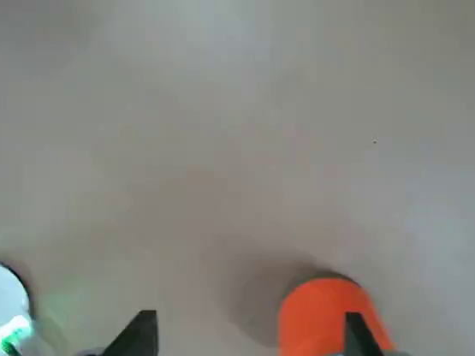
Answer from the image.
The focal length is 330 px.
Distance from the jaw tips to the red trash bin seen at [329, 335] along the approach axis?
27.1 cm
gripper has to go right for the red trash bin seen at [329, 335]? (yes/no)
yes
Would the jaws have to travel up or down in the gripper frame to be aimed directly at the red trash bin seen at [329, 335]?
down
